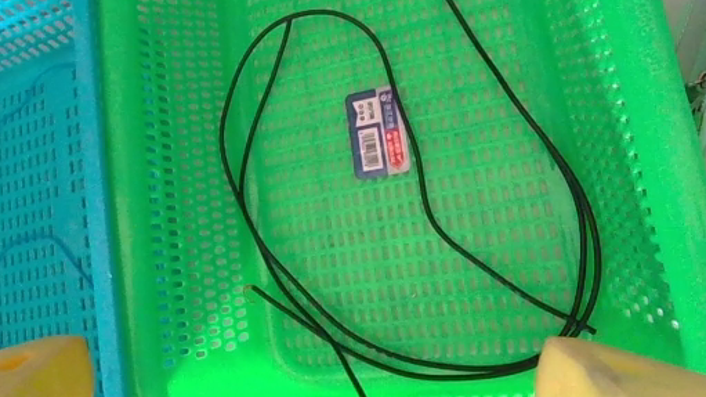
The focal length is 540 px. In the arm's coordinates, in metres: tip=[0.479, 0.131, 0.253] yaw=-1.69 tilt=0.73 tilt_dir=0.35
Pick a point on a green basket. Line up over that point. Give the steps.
Green basket: at (683, 255)
Spot straight below the gripper: (463, 295)
Gap right in the image ≈ 0.087 m
Gap up in the image ≈ 0.022 m
Image right, in the arm's axes = (cos(yaw), sin(yaw)) = (cos(-1.69), sin(-1.69)) = (-0.119, -0.993)
Image up, in the arm's axes = (-sin(yaw), cos(yaw)) = (0.993, -0.119)
Move = gap right * image right + gap up * image up = 0.087 * (-0.119, -0.993) + 0.022 * (0.993, -0.119) = (0.011, -0.089) m
Goal = tip + move = (0.479, 0.131) + (0.011, -0.089) = (0.490, 0.042) m
Distance to move = sqrt(0.011^2 + (-0.089)^2) = 0.090 m
Lined up before the move (within 0.02 m)? 0.090 >= 0.02, so no
